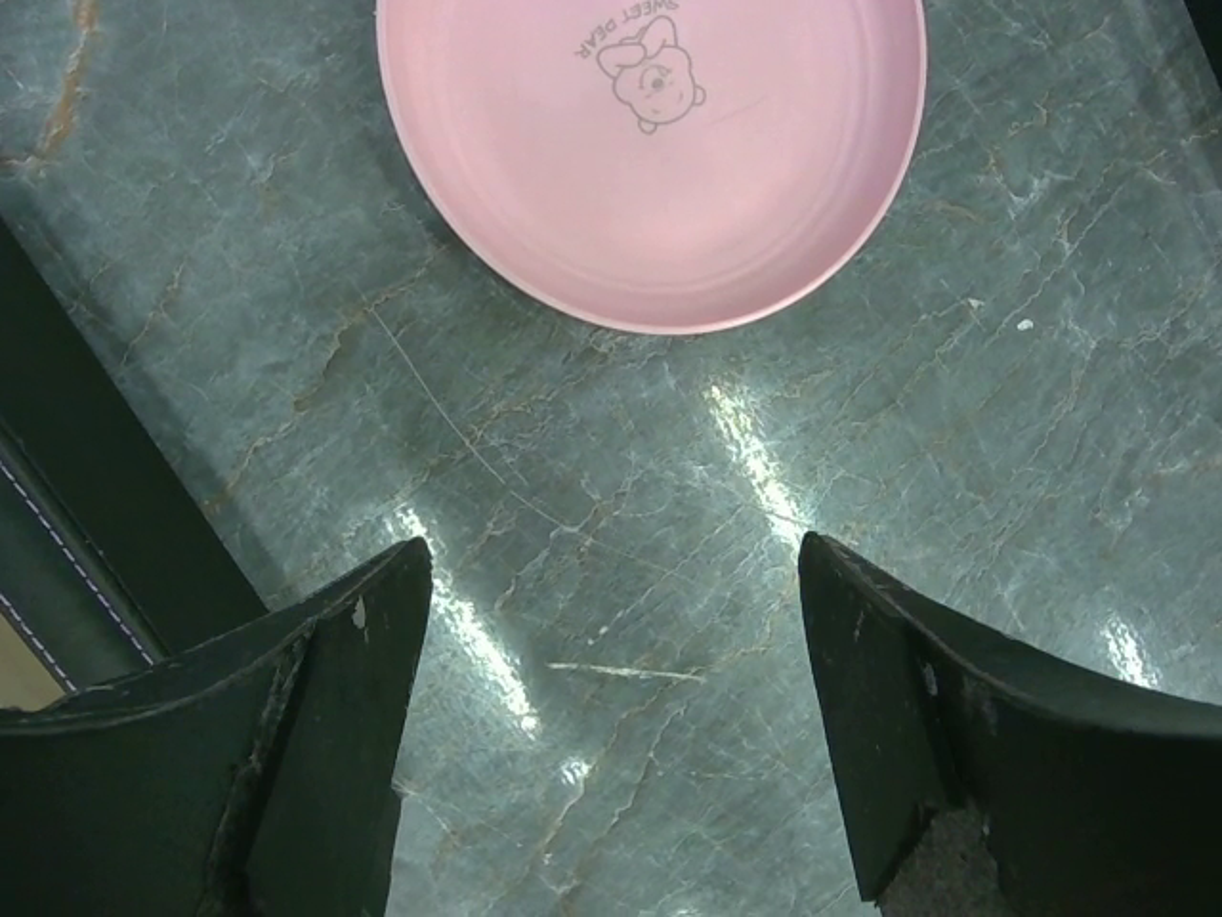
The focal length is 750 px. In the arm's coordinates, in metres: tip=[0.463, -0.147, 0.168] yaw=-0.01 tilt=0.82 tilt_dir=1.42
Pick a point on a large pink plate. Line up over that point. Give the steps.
Large pink plate: pixel (669, 167)
Spot straight below the gripper: (561, 482)
Offset right in the image ≈ 0.043 m
Offset up in the image ≈ 0.122 m
Image right, in the arm's axes = (cos(yaw), sin(yaw)) = (cos(-0.01), sin(-0.01)) = (1.000, -0.010)
Image up, in the arm's axes = (-sin(yaw), cos(yaw)) = (0.010, 1.000)
Move = offset right × image right + offset up × image up = 0.043 × (1.000, -0.010) + 0.122 × (0.010, 1.000) = (0.044, 0.122) m
Target = tip + move = (0.463, -0.147) + (0.044, 0.122) = (0.507, -0.025) m
Distance to move = √(0.044² + 0.122²) = 0.130 m
Lined up to begin with (within 0.02 m)? 0.130 ≥ 0.02, so no
